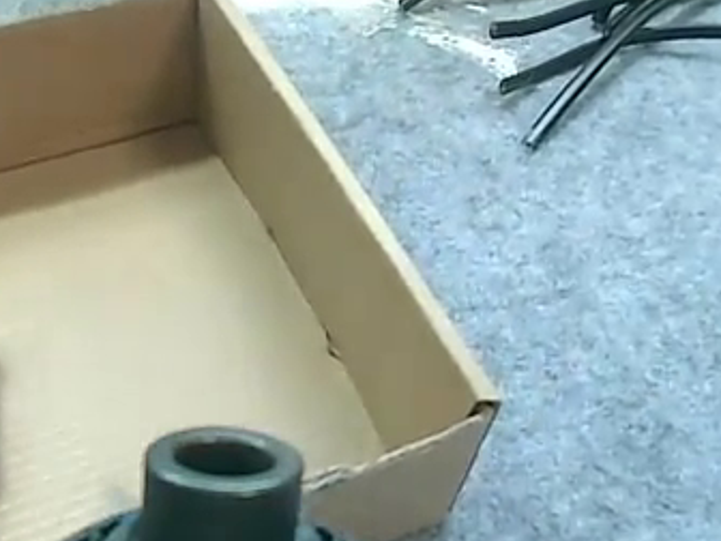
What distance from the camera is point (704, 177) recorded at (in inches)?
12.60

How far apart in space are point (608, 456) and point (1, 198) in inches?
7.16

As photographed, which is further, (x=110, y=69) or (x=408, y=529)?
(x=110, y=69)

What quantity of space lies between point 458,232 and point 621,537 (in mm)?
101

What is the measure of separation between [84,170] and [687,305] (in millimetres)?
179

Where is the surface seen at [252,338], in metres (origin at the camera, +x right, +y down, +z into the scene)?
(-0.029, 0.018, 0.255)

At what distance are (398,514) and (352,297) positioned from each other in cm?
5.5

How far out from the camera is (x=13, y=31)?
254 mm

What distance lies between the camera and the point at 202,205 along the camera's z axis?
28.3 centimetres

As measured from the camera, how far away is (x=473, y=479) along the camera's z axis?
0.236m

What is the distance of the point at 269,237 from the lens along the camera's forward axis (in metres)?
0.278

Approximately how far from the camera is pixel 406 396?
0.718ft

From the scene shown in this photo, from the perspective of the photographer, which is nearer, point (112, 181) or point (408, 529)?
point (408, 529)

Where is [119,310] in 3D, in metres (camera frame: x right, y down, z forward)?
(-0.065, 0.010, 0.255)

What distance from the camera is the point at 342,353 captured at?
251 millimetres

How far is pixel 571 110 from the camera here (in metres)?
0.335

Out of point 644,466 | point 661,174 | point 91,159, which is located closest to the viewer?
point 644,466
